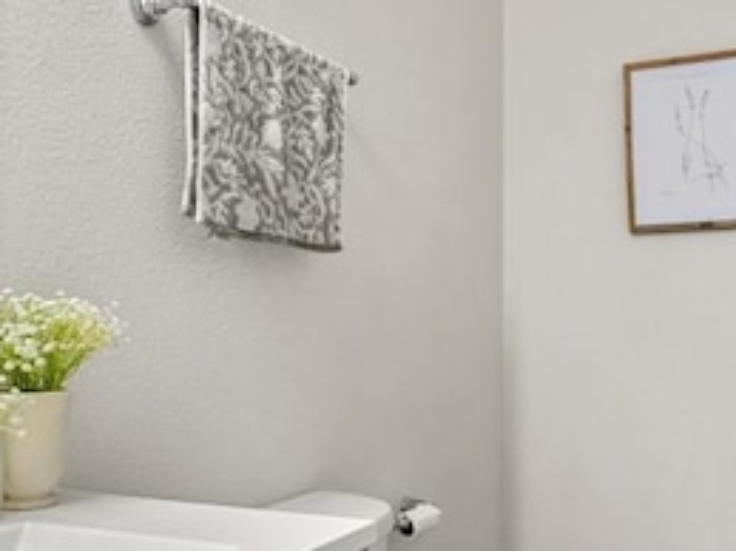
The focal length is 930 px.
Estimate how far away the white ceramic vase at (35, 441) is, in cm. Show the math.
Endpoints: (37, 391), (30, 508)
Actual size ≈ 14.2 cm
Apparent size = √((37 - 30)² + (508 - 391)²) = 117 px
Depth = focal length · actual size / apparent size = 930 · 14.2 / 117 = 112.9 cm
